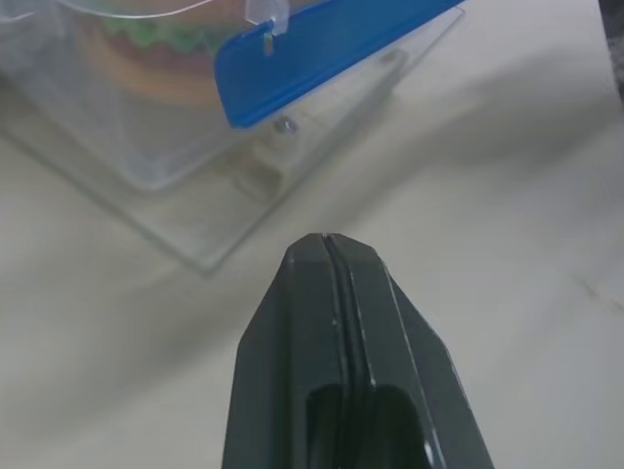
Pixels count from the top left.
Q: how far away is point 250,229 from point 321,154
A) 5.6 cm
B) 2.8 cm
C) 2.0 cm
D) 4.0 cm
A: A
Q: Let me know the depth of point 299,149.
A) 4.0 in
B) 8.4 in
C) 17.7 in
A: B
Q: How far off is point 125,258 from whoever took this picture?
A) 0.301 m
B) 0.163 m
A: B
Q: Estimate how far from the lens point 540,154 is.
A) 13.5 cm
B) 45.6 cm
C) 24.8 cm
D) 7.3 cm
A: C
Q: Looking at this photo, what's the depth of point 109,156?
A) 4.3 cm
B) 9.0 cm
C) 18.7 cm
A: C
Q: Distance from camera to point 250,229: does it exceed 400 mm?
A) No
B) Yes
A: A
